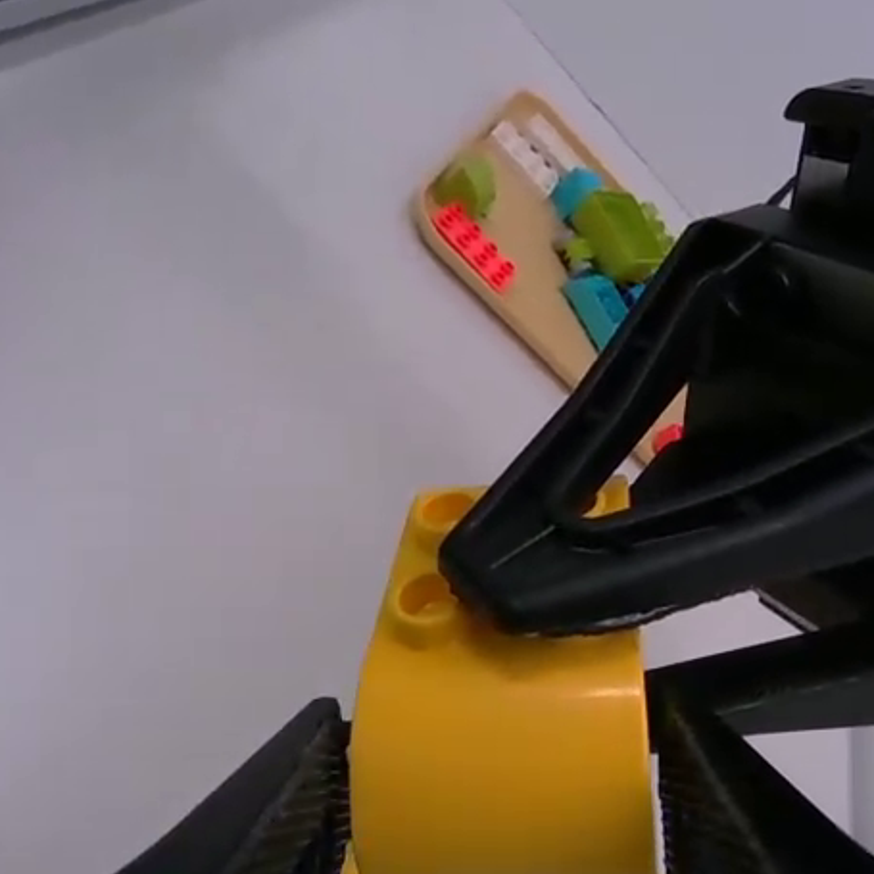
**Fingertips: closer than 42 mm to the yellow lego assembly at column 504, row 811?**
yes

